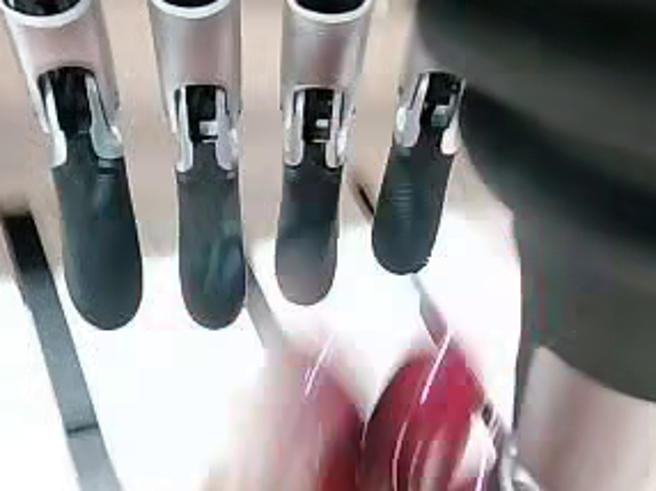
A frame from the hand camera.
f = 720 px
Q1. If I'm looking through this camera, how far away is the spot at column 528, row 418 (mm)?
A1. 89 mm.

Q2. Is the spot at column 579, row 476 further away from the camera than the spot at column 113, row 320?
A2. No.

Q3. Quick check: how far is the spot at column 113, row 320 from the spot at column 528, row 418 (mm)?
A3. 71 mm.

